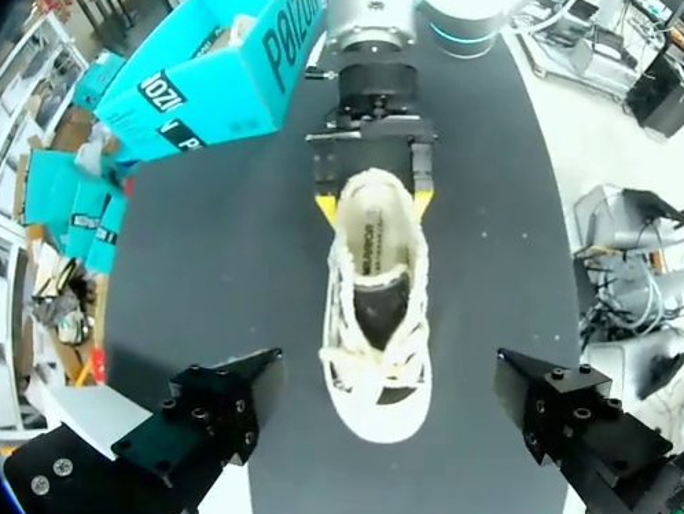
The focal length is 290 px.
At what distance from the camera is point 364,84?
223 mm

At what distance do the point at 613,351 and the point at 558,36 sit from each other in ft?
6.873

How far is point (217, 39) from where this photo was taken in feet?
1.664

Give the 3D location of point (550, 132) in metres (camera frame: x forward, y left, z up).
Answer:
(1.084, -1.019, 0.638)

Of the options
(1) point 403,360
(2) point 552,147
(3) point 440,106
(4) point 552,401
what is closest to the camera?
(4) point 552,401

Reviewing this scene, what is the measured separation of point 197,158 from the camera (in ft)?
1.301

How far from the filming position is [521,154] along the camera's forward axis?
313 millimetres

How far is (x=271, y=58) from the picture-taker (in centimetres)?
31.0

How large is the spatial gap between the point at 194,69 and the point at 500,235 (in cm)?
40.4

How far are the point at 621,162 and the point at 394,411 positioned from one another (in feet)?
5.867

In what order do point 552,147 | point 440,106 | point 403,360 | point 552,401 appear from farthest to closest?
point 552,147 > point 440,106 > point 403,360 > point 552,401

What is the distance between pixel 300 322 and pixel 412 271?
0.148 metres

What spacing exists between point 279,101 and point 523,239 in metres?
0.370

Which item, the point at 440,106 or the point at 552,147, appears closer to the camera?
the point at 440,106

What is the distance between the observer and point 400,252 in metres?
0.276

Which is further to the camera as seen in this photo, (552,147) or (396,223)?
(552,147)

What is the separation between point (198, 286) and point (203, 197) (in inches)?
4.91

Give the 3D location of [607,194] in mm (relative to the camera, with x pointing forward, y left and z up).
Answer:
(668, -899, 220)

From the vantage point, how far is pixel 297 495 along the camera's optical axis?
25.0cm

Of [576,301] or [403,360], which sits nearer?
[403,360]

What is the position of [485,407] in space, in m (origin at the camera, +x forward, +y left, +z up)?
(0.245, -0.143, -0.159)

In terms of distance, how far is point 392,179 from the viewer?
0.284 meters

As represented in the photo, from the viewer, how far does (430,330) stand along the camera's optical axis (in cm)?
27.8
